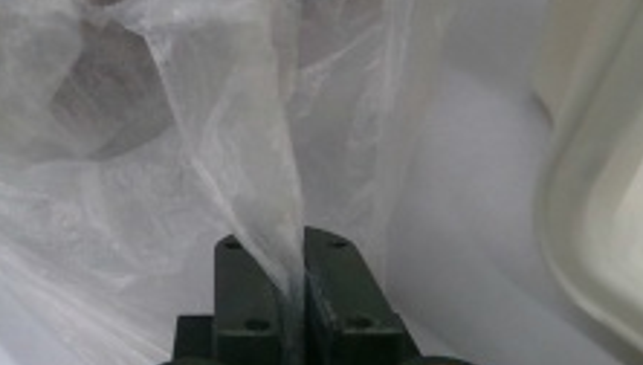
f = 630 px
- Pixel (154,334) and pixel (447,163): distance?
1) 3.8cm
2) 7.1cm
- 2
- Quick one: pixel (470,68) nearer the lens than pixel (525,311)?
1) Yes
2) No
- 2
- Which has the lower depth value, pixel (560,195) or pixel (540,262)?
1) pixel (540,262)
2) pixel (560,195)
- 2
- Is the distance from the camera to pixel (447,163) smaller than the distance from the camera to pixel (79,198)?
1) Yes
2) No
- 2
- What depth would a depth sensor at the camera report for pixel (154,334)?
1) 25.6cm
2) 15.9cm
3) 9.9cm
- 3
